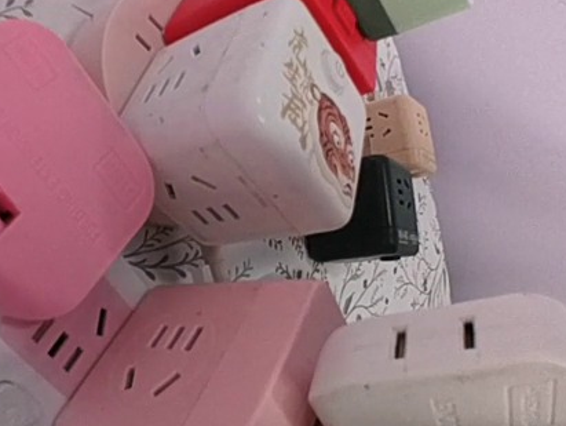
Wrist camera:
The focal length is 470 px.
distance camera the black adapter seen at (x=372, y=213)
26.7 cm
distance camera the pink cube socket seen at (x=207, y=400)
9.0 cm
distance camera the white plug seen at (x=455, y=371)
7.1 cm
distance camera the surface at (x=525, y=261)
58.6 cm
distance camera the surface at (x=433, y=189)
62.3 cm
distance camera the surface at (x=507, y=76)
54.3 cm
